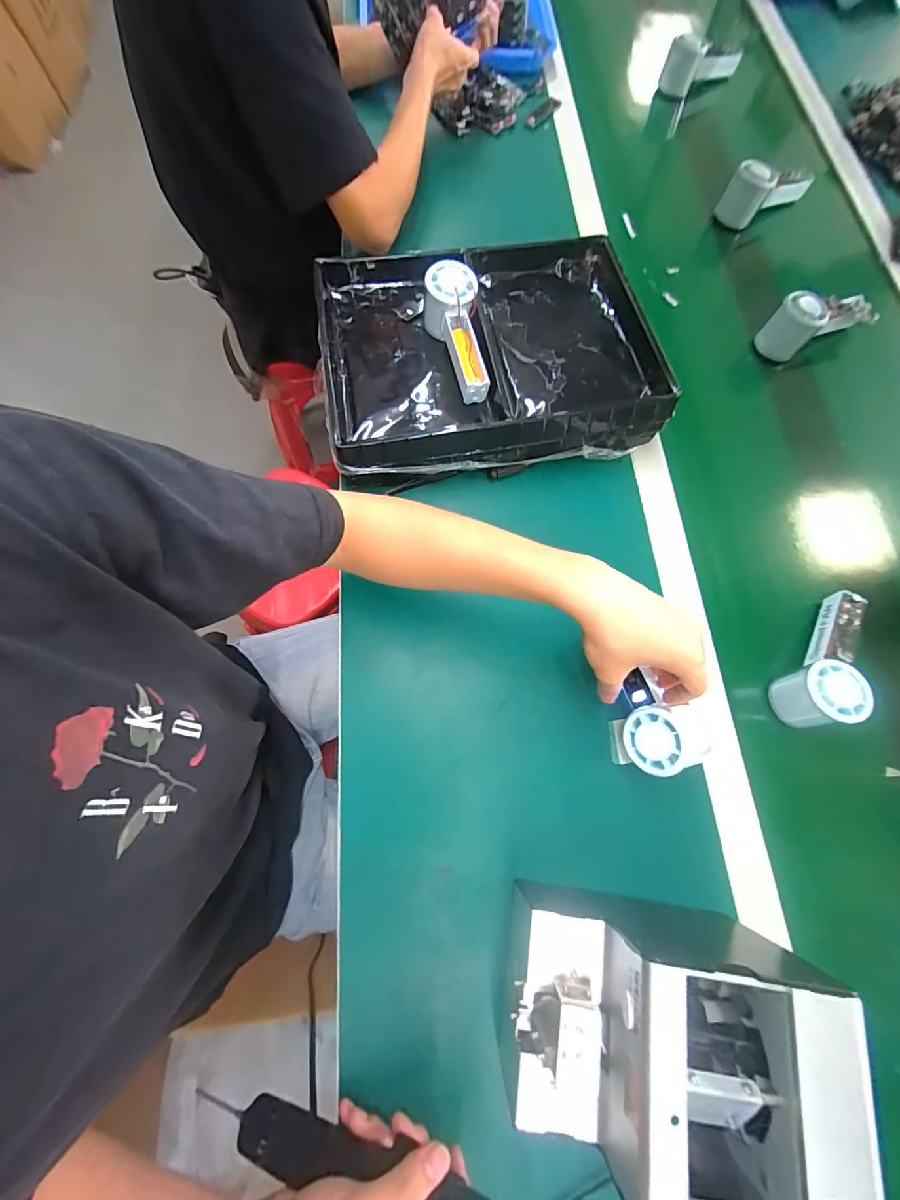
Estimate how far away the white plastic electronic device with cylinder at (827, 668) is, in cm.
45.1
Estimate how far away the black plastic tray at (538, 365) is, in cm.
54.6
